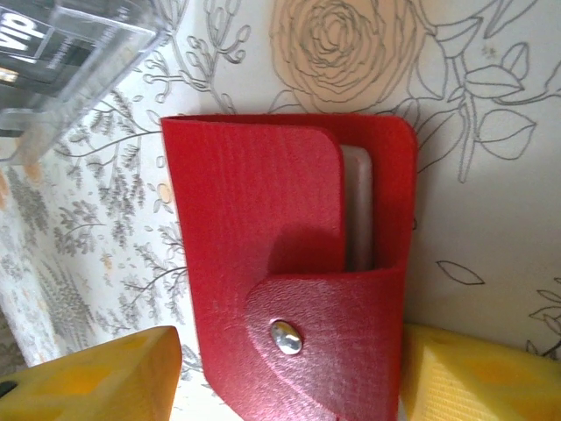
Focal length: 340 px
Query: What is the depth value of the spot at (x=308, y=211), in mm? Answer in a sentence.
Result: Looking through the camera, the spot at (x=308, y=211) is about 76 mm away.
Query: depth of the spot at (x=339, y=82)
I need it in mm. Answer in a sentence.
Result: Along the camera's viewing axis, the spot at (x=339, y=82) is 81 mm out.
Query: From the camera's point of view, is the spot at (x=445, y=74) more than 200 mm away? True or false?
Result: False.
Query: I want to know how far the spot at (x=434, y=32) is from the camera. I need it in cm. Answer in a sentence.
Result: The distance between the lens and the spot at (x=434, y=32) is 6.5 cm.
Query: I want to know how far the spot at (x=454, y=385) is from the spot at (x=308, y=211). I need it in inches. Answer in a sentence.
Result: From the spot at (x=454, y=385) to the spot at (x=308, y=211) it is 1.7 in.
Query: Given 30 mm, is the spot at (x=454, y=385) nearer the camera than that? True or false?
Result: False.
